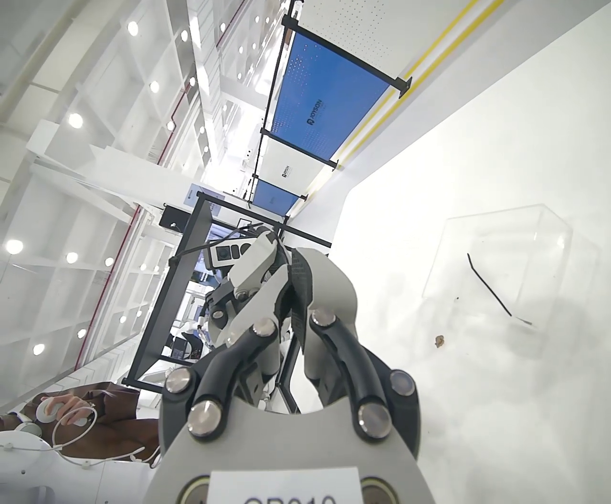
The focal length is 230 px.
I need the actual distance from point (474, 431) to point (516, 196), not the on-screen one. As the crow flies, point (474, 431) to point (516, 196) is 22.8 centimetres.
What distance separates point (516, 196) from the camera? Along the camera's viewing axis, point (516, 196) is 22.3 centimetres out.
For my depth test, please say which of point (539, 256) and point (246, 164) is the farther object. In this photo, of point (539, 256) and point (246, 164), the more distant one is point (246, 164).
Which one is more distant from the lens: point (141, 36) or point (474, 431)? For point (141, 36) versus point (474, 431), the deeper object is point (141, 36).
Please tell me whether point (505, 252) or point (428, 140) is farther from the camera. Of point (505, 252) and point (428, 140), the camera is farther from point (428, 140).
